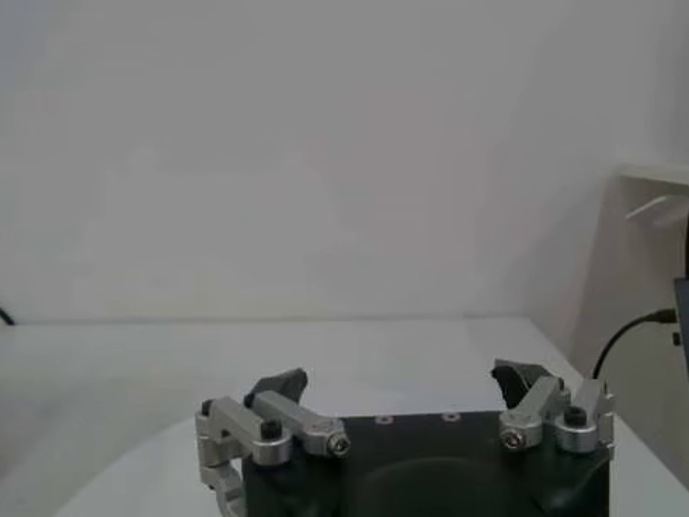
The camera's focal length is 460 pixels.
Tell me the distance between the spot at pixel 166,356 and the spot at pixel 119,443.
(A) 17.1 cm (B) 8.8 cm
(A)
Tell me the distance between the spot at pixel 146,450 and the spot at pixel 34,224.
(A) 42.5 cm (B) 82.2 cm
(A)
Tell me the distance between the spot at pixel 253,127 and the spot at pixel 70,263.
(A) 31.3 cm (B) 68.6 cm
(A)
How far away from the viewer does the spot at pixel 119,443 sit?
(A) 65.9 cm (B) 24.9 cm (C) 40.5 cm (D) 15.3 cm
(C)
